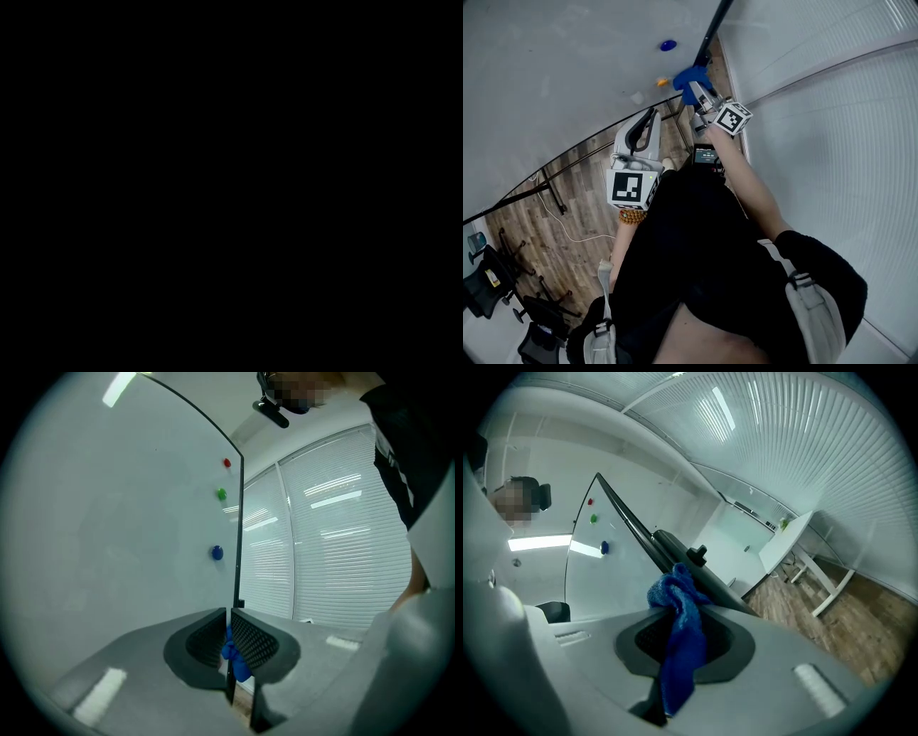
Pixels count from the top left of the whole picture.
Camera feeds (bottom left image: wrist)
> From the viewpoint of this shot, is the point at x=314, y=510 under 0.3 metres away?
no
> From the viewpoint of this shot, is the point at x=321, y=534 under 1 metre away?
yes
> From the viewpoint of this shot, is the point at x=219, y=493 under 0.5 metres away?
yes
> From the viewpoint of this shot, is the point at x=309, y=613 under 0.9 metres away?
yes
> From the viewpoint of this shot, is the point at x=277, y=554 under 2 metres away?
yes
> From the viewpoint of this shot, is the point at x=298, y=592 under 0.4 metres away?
no
